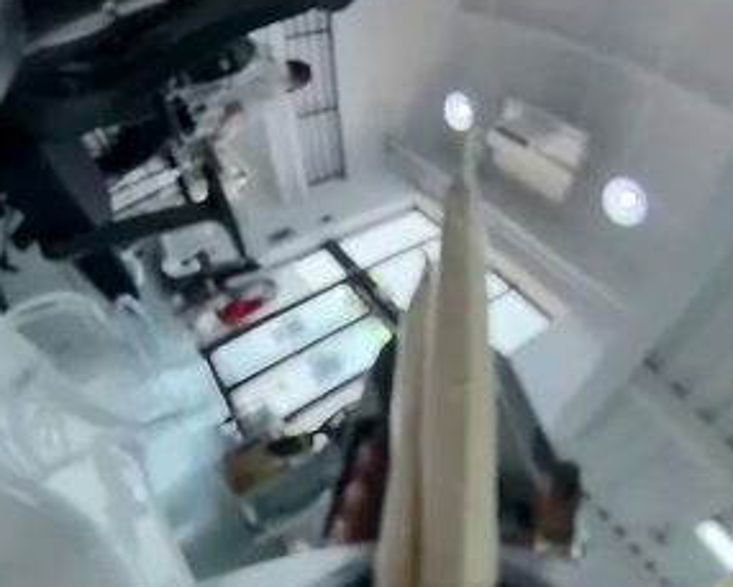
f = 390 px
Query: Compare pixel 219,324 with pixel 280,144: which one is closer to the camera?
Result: Pixel 219,324
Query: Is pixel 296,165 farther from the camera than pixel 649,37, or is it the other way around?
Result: Pixel 296,165
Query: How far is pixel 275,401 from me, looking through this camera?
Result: Around 436 centimeters
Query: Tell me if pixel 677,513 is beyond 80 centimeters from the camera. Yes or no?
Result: Yes
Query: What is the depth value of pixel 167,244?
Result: Around 275 centimeters
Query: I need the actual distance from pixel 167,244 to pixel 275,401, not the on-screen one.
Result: Around 231 centimeters
